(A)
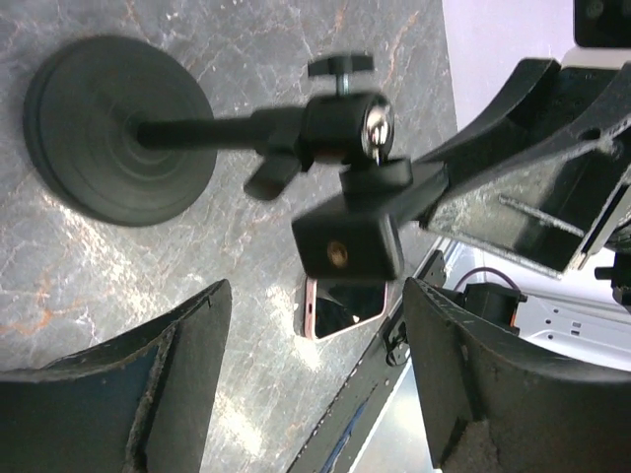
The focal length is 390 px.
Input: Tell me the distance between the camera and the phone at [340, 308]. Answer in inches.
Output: 16.9 inches
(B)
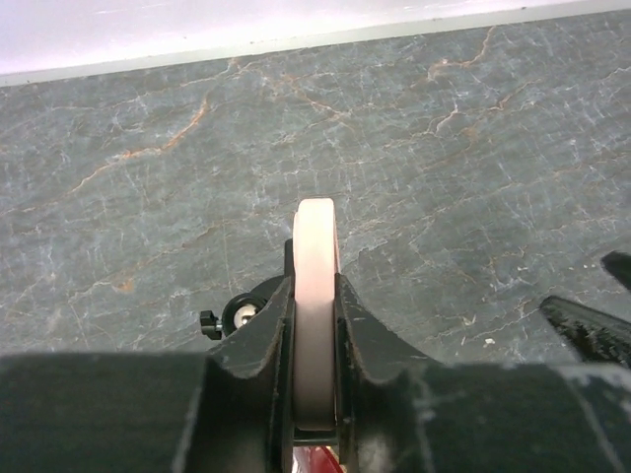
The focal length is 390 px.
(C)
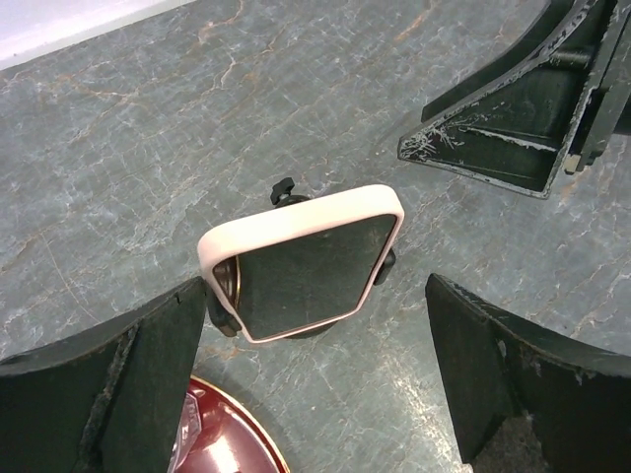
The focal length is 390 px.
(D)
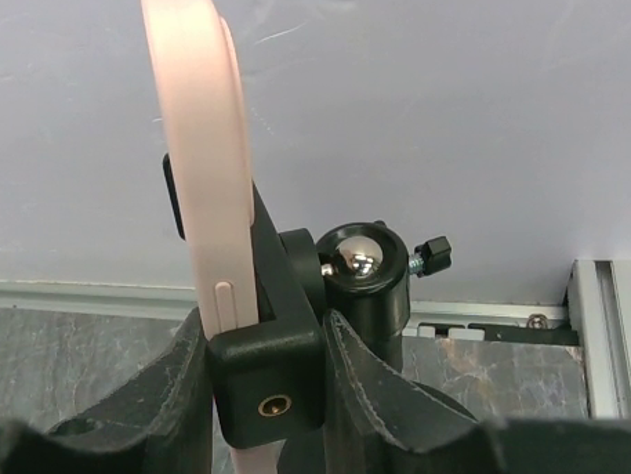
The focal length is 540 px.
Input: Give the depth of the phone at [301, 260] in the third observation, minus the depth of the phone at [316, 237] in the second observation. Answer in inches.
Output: 1.0 inches
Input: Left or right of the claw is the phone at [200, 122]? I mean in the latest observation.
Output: left
